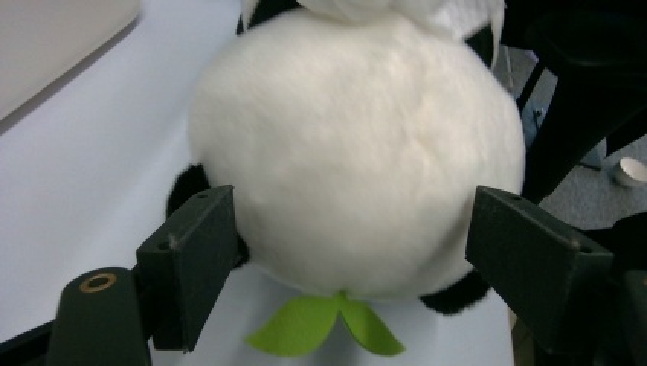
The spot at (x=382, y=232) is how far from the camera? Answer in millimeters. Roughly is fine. 103 millimeters.
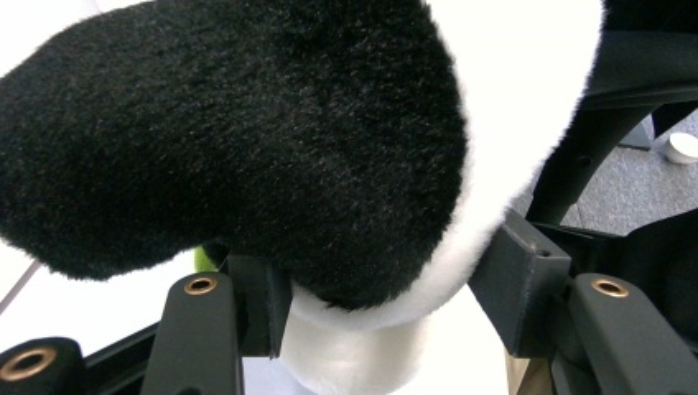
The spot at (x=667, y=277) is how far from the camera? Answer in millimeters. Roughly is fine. 296 millimeters.
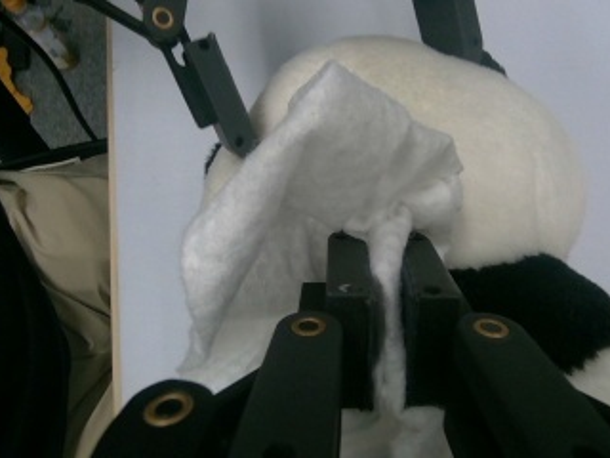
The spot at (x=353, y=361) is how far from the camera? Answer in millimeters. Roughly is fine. 75 millimeters.
